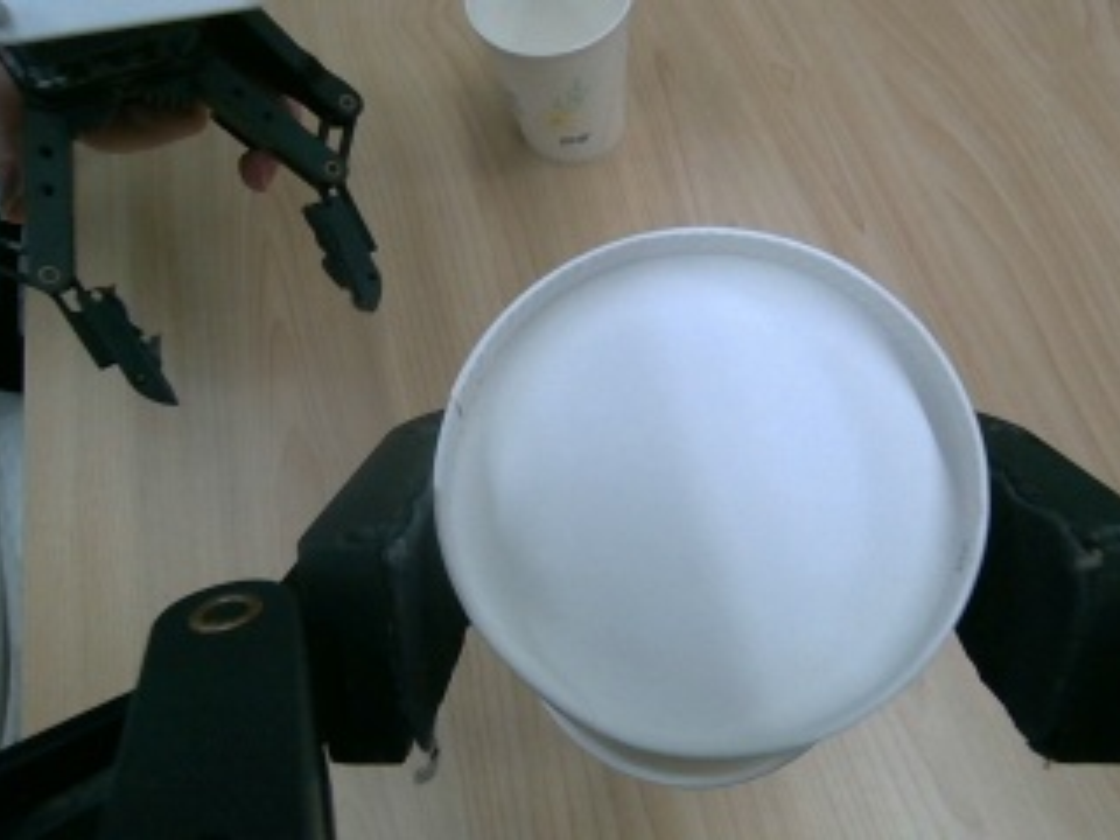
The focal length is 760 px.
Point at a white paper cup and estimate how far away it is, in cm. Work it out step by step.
Position in the image: (554, 40)
Opposite edges: (498, 80), (624, 80)
Apparent span = 624 - 498 = 126 px
Physical span: about 5.7 cm
Distance from the camera = focal length * physical span / apparent span = 760 * 5.7 / 126 = 34.4 cm
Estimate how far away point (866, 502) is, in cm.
8.0
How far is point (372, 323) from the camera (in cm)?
36.2
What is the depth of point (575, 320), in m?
0.088
